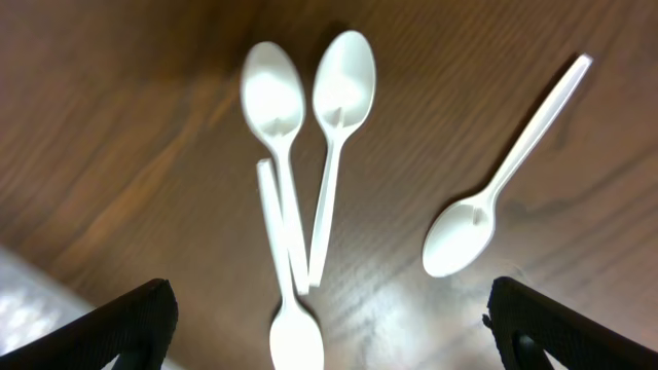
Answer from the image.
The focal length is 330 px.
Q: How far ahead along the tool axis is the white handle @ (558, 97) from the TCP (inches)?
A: 5.6 inches
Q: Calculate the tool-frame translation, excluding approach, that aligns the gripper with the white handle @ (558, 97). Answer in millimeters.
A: right by 147 millimeters and up by 34 millimeters
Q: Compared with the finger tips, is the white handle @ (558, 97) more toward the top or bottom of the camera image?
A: top
